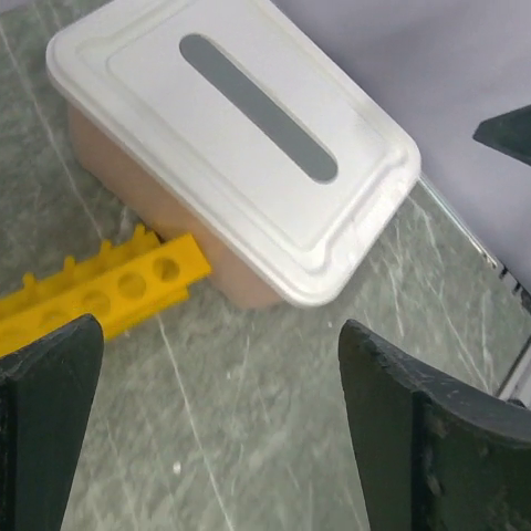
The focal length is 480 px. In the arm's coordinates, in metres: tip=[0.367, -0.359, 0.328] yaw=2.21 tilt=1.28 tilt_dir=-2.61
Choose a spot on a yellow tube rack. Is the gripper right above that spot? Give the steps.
Yellow tube rack: at (121, 287)
Spot straight below the gripper: (107, 406)
Gap right in the image ~ -0.009 m, after correcting for the viewing angle (in raw pixels, the point is right of the landing spot)
Gap up in the image ~ 0.085 m
Image right, in the arm's axes = (cos(yaw), sin(yaw)) = (cos(2.21), sin(2.21)) = (-0.597, 0.803)
Image up, in the arm's axes = (-sin(yaw), cos(yaw)) = (-0.803, -0.597)
Move = gap right * image right + gap up * image up = -0.009 * (-0.597, 0.803) + 0.085 * (-0.803, -0.597) = (-0.063, -0.058) m
Target = tip + move = (0.367, -0.359) + (-0.063, -0.058) = (0.304, -0.417) m
Length of the move = sqrt((-0.063)**2 + (-0.058)**2) = 0.086 m
Lined up (within 0.02 m)? 0.086 >= 0.02, so no
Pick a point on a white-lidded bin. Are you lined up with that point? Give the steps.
White-lidded bin: at (231, 135)
Spot straight below the gripper: (107, 406)
Gap right in the image ~ 0.056 m
Gap up in the image ~ 0.196 m
Image right, in the arm's axes = (cos(yaw), sin(yaw)) = (cos(2.21), sin(2.21)) = (-0.597, 0.803)
Image up, in the arm's axes = (-sin(yaw), cos(yaw)) = (-0.803, -0.597)
Move = gap right * image right + gap up * image up = 0.056 * (-0.597, 0.803) + 0.196 * (-0.803, -0.597) = (-0.191, -0.072) m
Target = tip + move = (0.367, -0.359) + (-0.191, -0.072) = (0.176, -0.431) m
Length of the move = sqrt((-0.191)**2 + (-0.072)**2) = 0.204 m
Lined up (within 0.02 m)? 0.204 >= 0.02, so no
